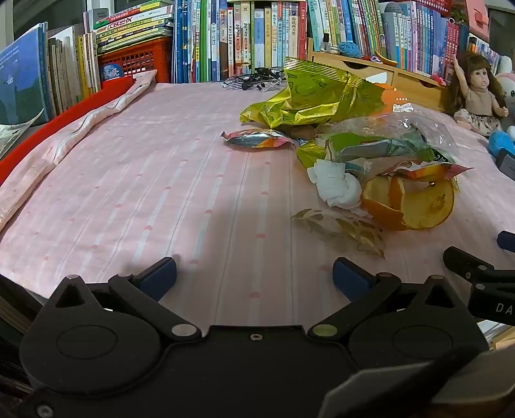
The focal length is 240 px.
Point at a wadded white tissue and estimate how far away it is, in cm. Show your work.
Pixel: (338, 186)
Opposite edges: (316, 160), (360, 215)
Size in pixels = sqrt((360 - 316)^2 + (215 - 160)^2) = 70 px
Actual size ≈ 6.0 cm
Distance = focal length * actual size / size in pixels = 240 * 6.0 / 70 = 20.6 cm
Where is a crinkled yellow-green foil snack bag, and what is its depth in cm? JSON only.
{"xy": [309, 96], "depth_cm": 20.9}
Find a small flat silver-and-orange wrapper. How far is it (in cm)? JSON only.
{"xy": [257, 141], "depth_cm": 24.6}
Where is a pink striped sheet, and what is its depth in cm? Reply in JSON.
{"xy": [135, 180], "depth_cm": 22.3}
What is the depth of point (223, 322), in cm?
12.4
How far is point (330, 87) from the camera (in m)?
0.199
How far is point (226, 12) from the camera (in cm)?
47.7
